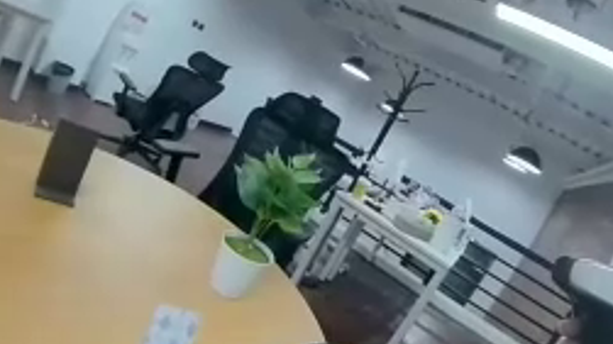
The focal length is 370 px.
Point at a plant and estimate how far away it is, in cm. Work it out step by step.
Position in the image: (277, 186)
Edge pixels: (246, 205), (315, 207)
Size in pixels = sqrt((315 - 246)^2 + (207 - 205)^2) = 69 px
True size: about 12.7 cm
Distance from the camera = focal length * true size / size in pixels = 370 * 12.7 / 69 = 68.1 cm
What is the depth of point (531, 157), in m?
4.70
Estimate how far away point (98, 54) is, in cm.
373.6
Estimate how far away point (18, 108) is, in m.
2.43
